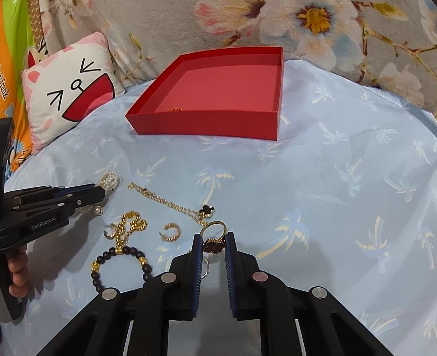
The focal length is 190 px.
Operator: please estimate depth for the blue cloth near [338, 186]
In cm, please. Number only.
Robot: 17.5
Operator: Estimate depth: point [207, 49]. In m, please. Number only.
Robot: 0.413
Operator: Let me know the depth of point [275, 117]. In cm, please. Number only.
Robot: 21.6
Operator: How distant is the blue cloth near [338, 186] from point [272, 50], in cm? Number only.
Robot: 32.4
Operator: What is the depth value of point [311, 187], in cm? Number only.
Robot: 18.1
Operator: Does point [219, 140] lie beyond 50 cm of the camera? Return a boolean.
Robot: False
